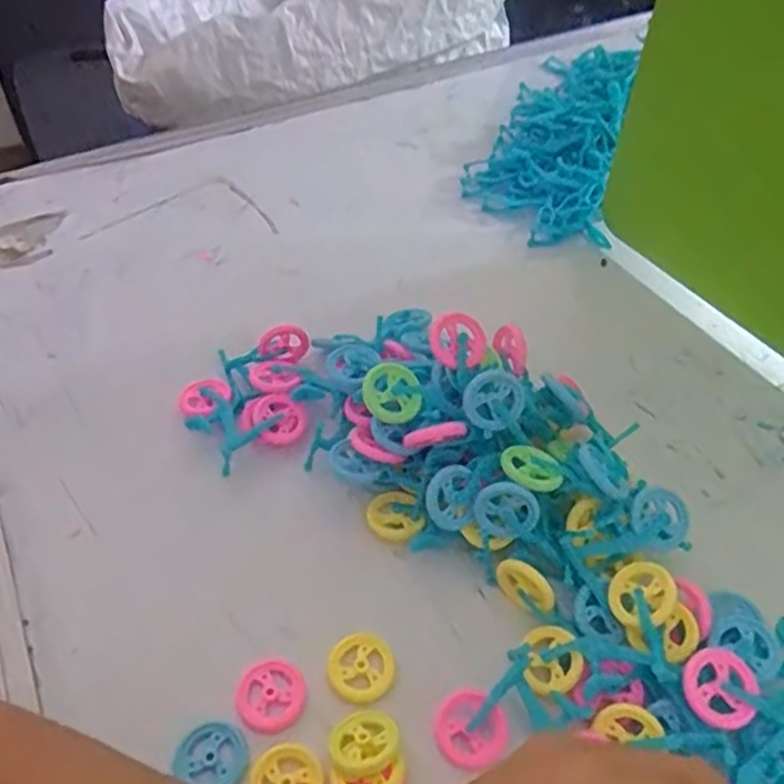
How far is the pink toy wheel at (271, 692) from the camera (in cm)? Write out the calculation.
Endpoints: (271, 658), (271, 734)
Real size: about 3.3 cm
Size in the image = 734 - 658 = 76 px
Focal length: about 730 px
Distance = focal length * real size / size in the image = 730 * 3.3 / 76 = 31.7 cm
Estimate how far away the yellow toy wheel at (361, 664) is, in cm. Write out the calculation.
Endpoints: (360, 632), (360, 705)
Real size: about 3.2 cm
Size in the image = 705 - 632 = 73 px
Distance = focal length * real size / size in the image = 730 * 3.2 / 73 = 32.0 cm
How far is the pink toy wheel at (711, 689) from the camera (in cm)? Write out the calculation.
Endpoints: (722, 647), (722, 730)
Real size: about 3.4 cm
Size in the image = 730 - 647 = 83 px
Distance = focal length * real size / size in the image = 730 * 3.4 / 83 = 29.9 cm
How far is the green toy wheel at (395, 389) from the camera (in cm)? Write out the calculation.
Endpoints: (392, 361), (392, 425)
Real size: about 3.0 cm
Size in the image = 425 - 361 = 64 px
Distance = focal length * real size / size in the image = 730 * 3.0 / 64 = 34.2 cm
